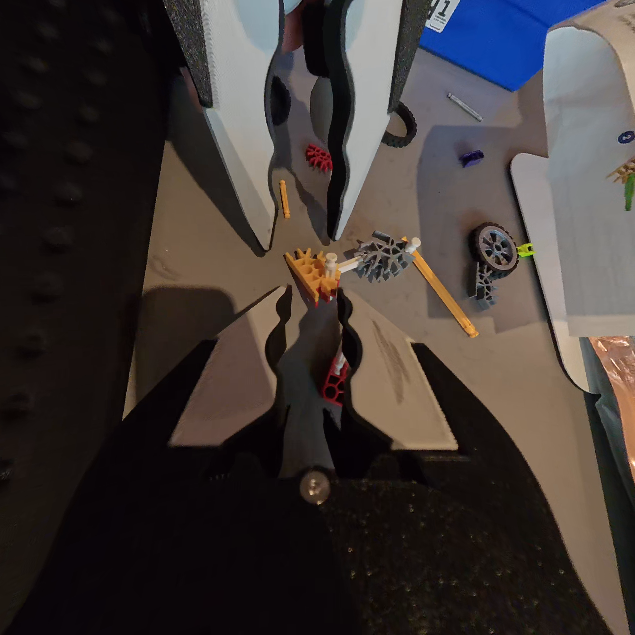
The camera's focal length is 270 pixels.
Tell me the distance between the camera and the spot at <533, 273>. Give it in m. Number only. 0.228
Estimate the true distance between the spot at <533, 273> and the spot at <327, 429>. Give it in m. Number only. 0.220
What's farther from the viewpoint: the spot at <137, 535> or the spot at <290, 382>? spot at <290, 382>
